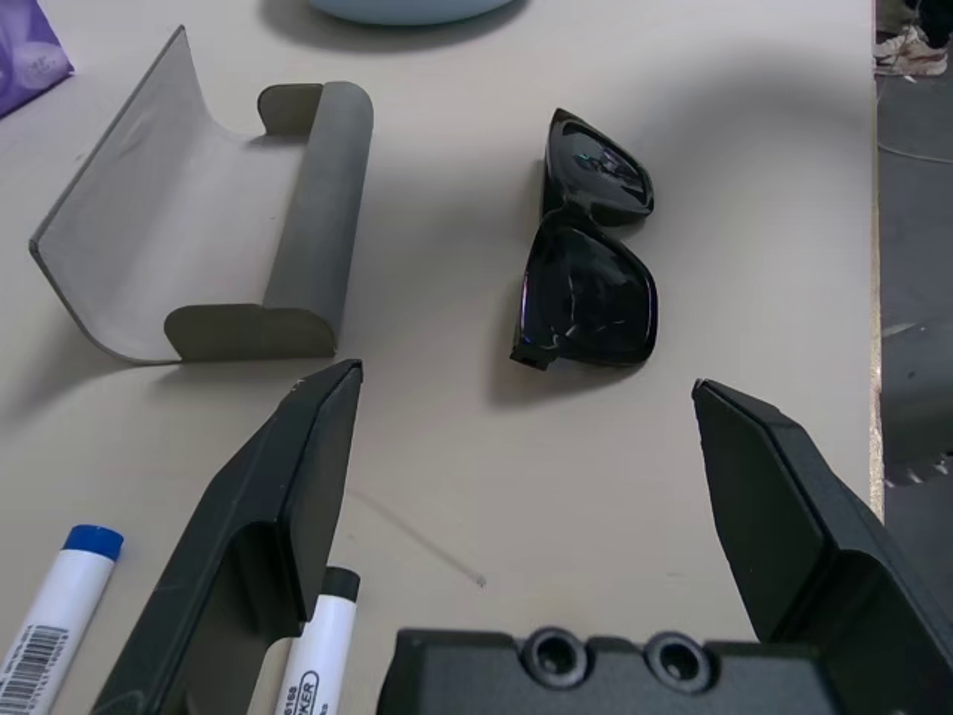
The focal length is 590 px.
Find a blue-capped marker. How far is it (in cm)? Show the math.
Pixel: (40, 654)
Opposite edges: (29, 609), (82, 633)
Size in pixels = √((82 - 29)² + (633 - 609)²) = 58 px
Physical size ≈ 1.4 cm
Distance = focal length × physical size / size in pixels = 590 × 1.4 / 58 = 14.2 cm
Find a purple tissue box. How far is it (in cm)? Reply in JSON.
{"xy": [34, 63], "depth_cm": 33.4}
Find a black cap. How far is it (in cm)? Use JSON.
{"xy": [343, 584], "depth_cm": 15.3}
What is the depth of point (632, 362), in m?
0.214
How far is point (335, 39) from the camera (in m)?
0.384
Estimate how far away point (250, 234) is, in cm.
26.3
